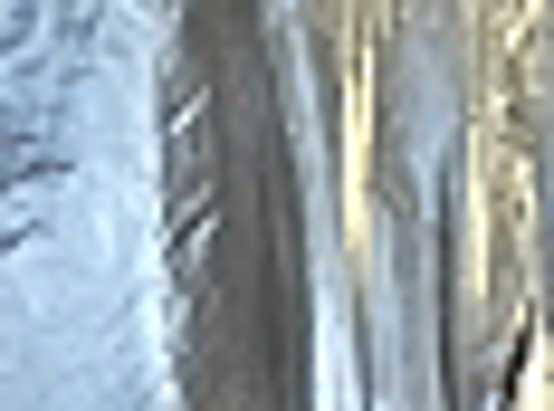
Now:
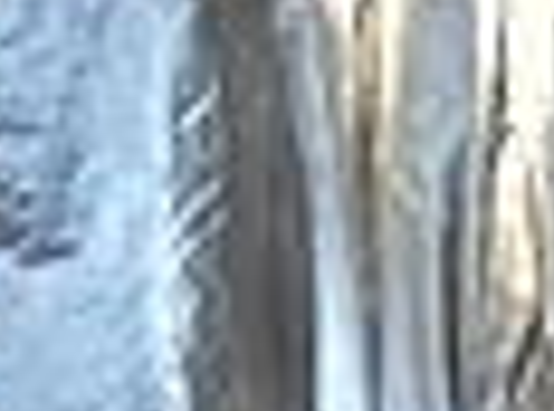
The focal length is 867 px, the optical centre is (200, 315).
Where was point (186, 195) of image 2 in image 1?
[176, 201]
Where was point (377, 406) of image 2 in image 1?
[370, 407]
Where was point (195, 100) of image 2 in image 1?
[186, 103]
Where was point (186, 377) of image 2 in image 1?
[178, 382]
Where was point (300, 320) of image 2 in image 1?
[292, 324]
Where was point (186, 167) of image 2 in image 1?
[176, 172]
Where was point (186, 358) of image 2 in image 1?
[178, 363]
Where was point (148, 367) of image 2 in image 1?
[140, 374]
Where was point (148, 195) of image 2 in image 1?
[138, 202]
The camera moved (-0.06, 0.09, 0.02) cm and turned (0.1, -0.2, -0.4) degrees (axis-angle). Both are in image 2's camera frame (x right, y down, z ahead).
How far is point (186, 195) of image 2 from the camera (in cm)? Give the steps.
In image 1: (176, 201)
Lens distortion: small
Without the rotation = (176, 201) rotated by (-0.1, 0.2, 0.4) degrees = (180, 202)
Shift in y = 202 - 195 = 7 px, too small to triangulate
Depth ≈ 12.4 cm
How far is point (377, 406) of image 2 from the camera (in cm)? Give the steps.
In image 1: (370, 407)
Lens distortion: small
Without the rotation = (370, 407) rotated by (-0.1, 0.2, 0.4) degrees = (373, 410)
Shift in x = 373 - 377 = -4 px, too small to triangulate
Depth ≈ 11.8 cm
